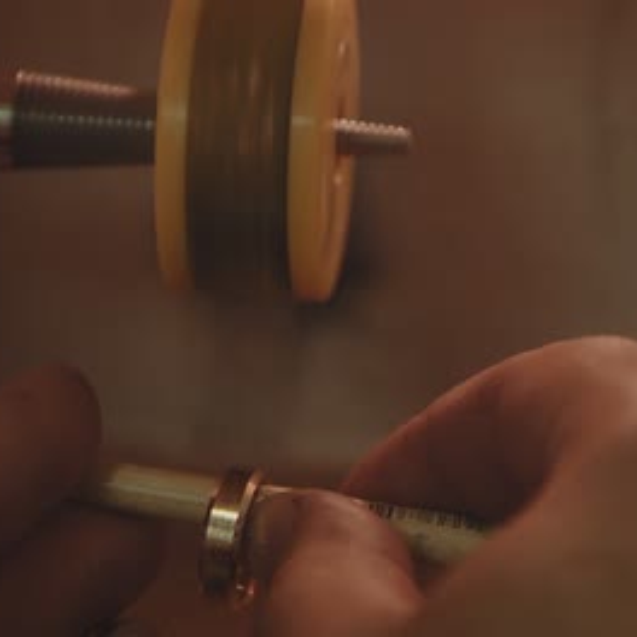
Operator: distance from the gold ring near [228, 539] to the threaded metal shaft near [129, 126]?
Robot: 7.3 cm.
Operator: Work out how long the gold ring near [228, 539] is.
Robot: 2.2 cm.
Operator: Measure the threaded metal shaft near [129, 126] for me, longest side.
Robot: 6.6 cm.
Operator: Measure the width of the metal ring mandrel near [235, 512] from the image.
Robot: 2.3 cm.
Operator: Tell me how far into the scene the gold ring near [228, 539] sits, measured from the camera.
Robot: 35.0 cm.
